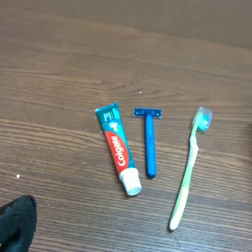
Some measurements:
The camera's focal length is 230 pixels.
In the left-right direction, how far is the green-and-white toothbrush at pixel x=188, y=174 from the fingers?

4.5 centimeters right.

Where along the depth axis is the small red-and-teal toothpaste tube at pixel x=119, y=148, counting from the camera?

26.3 centimeters.

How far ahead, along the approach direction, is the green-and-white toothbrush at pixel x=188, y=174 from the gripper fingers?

14.5 centimeters.

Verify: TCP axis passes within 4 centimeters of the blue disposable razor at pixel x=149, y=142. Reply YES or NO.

NO.

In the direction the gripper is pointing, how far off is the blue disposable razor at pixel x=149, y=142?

18.2 centimeters.

